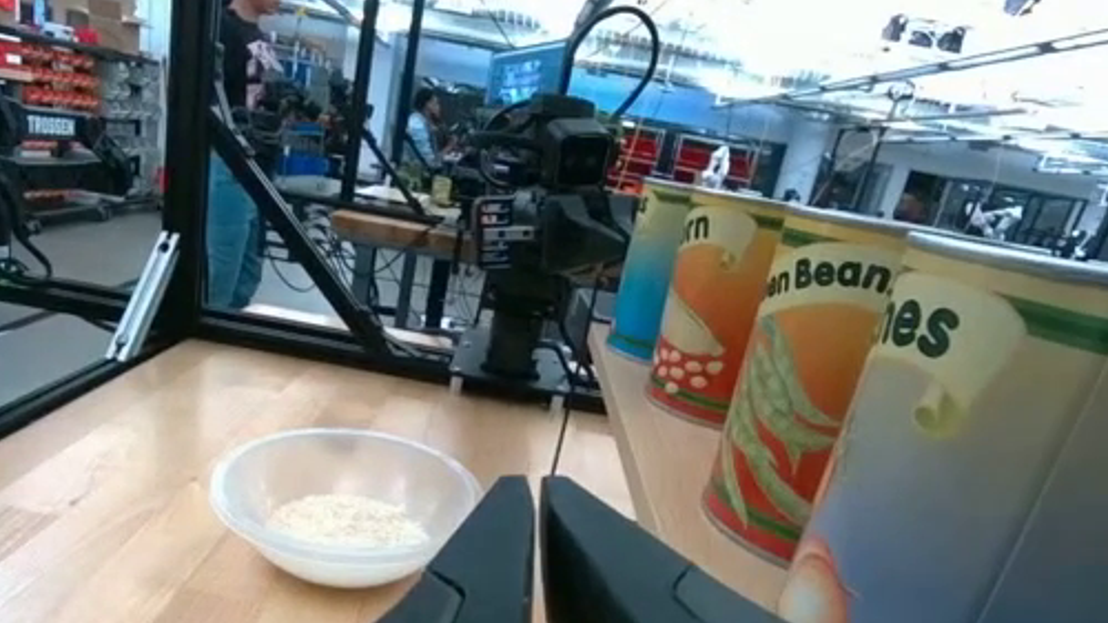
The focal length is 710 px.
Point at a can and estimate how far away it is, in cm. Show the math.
Position in the image: (836, 267)
Edges: (751, 550), (850, 217)
Span in the image = sqrt((850 - 751)**2 + (550 - 217)**2) = 347 px
True span ~ 10.0 cm
Distance from the camera = focal length * true span / span in the image = 710 * 10.0 / 347 = 20.5 cm
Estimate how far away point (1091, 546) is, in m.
0.114
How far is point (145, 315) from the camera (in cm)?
69.7
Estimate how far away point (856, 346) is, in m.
0.191
